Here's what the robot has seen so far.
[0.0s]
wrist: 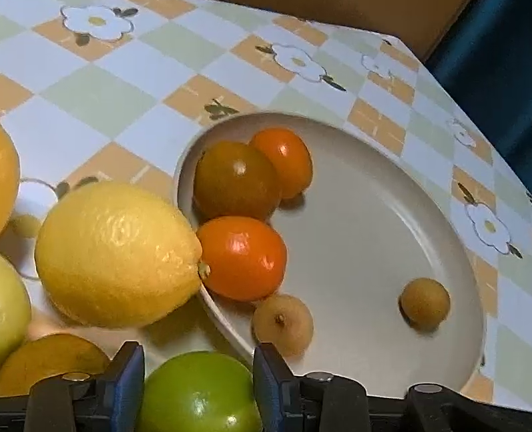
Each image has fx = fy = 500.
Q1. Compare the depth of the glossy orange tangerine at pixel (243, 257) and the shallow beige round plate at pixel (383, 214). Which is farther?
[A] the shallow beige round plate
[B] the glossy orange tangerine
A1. [A]

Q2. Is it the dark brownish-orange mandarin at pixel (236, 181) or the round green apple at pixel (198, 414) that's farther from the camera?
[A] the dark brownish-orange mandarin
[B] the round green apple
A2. [A]

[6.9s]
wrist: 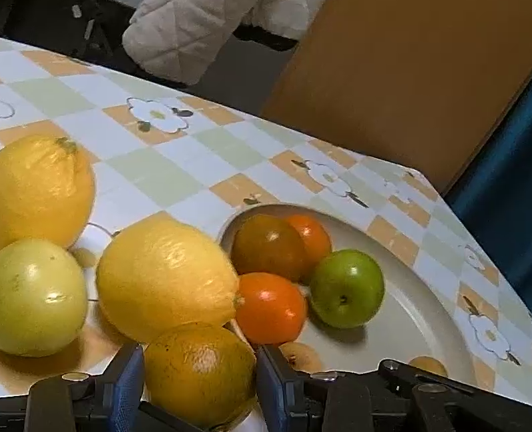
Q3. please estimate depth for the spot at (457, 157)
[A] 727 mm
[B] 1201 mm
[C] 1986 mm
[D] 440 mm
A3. [A]

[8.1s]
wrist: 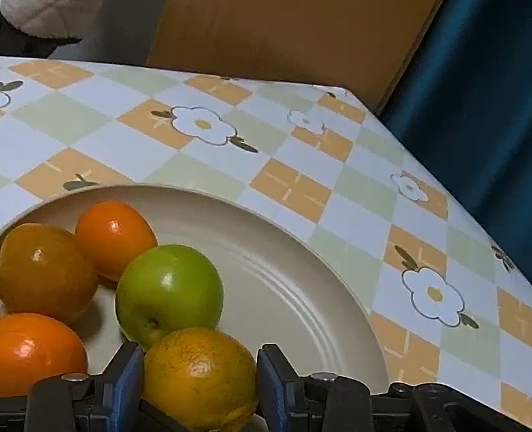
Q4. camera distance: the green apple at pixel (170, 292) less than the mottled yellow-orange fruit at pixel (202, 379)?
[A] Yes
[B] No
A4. [B]

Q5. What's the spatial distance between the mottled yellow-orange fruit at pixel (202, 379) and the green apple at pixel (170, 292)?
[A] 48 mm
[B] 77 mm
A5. [A]

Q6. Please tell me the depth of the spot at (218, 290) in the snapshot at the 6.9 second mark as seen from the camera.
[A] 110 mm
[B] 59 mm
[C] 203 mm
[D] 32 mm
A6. [C]

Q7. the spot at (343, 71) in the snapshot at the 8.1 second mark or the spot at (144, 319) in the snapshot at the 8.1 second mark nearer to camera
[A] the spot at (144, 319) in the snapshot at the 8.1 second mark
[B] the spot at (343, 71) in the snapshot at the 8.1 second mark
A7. [A]

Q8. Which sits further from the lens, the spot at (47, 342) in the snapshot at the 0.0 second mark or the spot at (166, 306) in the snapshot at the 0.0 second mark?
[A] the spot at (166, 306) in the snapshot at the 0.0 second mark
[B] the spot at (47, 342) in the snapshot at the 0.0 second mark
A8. [A]

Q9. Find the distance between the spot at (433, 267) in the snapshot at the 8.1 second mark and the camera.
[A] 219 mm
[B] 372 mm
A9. [B]

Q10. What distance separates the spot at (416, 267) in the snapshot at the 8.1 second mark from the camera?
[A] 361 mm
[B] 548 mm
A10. [A]

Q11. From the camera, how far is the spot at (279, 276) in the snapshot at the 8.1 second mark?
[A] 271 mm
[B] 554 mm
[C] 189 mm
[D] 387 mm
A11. [A]

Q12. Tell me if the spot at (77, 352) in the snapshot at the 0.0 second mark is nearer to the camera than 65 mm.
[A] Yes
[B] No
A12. [B]

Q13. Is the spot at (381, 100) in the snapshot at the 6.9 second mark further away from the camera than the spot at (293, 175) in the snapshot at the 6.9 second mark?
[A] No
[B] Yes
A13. [B]

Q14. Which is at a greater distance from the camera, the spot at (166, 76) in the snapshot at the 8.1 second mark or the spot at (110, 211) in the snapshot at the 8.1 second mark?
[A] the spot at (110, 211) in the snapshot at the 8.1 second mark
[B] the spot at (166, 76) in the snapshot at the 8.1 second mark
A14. [B]

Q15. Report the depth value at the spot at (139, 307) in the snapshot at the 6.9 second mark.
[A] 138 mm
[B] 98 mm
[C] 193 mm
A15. [C]

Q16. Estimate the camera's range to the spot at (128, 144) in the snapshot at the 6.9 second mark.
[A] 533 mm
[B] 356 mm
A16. [B]

